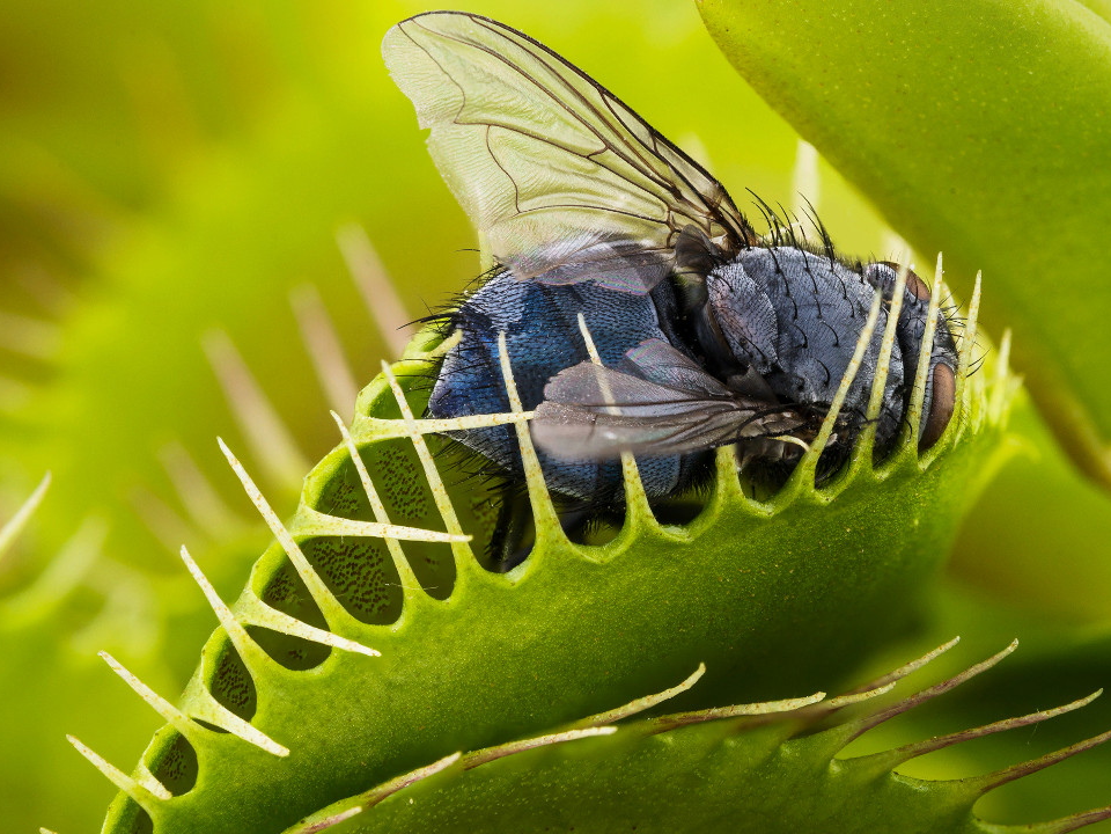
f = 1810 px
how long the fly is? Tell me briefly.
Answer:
1.5 cm, roughly.
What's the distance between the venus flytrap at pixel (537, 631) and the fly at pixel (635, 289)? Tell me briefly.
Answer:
~1.0 cm
